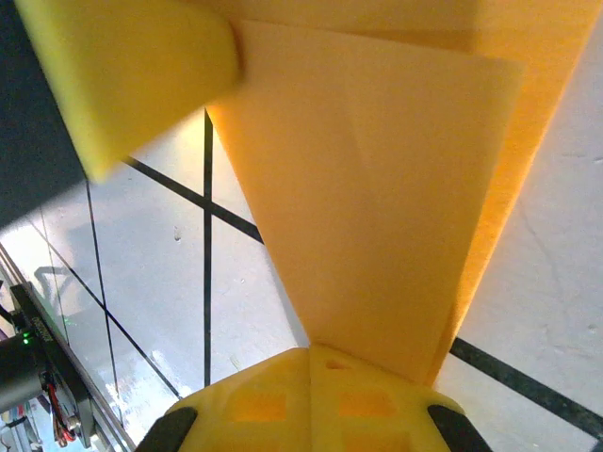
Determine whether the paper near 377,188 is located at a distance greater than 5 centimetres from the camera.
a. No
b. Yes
b
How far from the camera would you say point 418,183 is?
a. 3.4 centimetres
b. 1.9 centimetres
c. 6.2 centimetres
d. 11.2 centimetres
c
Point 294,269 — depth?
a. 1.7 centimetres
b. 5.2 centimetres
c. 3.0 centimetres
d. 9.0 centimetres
d
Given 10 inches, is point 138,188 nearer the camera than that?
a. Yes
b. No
a
